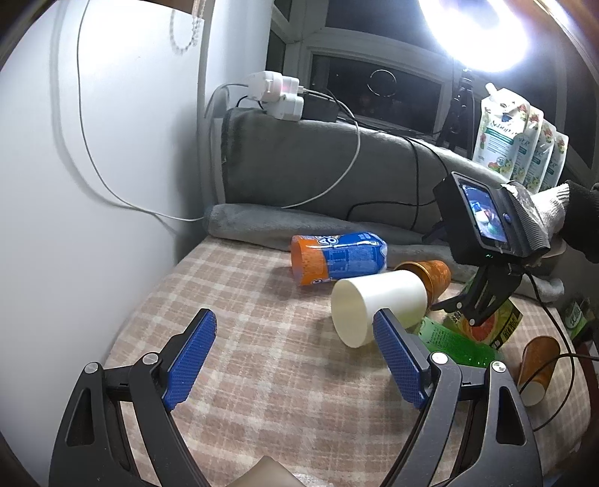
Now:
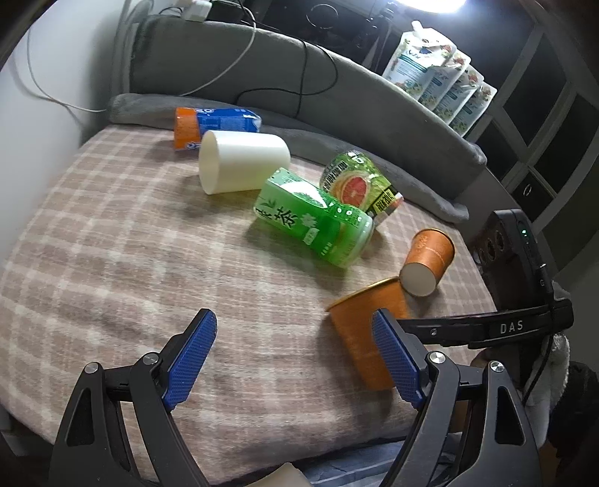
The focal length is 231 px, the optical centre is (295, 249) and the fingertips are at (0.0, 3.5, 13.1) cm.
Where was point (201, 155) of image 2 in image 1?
[333, 296]
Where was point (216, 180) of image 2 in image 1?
[364, 335]
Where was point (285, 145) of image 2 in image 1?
[421, 283]
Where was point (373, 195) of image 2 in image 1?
[501, 324]
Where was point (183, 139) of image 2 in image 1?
[309, 277]
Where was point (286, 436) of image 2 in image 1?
out of view
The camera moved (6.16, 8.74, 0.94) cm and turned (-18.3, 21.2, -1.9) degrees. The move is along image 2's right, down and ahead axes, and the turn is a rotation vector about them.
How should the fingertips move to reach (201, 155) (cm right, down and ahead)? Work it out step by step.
Match in image 1: (333, 296)
Lens distortion: too large to triangulate
Depth by eye ~ 24.5 cm
Right of the camera ~ -11.3 cm
Down from the camera ~ -11.3 cm
Offset = (right, down, depth) - fingertips = (-11.3, -11.3, 24.5) - (0.0, 3.5, 13.1) = (-11.3, -14.8, 11.4) cm
Between the fingers? no
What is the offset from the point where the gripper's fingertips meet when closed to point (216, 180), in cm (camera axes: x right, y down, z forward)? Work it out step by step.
Match in image 1: (364, 335)
Lens distortion: too large to triangulate
Depth by eye ~ 21.7 cm
Right of the camera ~ -8.0 cm
Down from the camera ~ -7.0 cm
Offset = (right, down, depth) - fingertips = (-8.0, -7.0, 21.7) - (0.0, 3.5, 13.1) = (-8.0, -10.5, 8.6) cm
Between the fingers? no
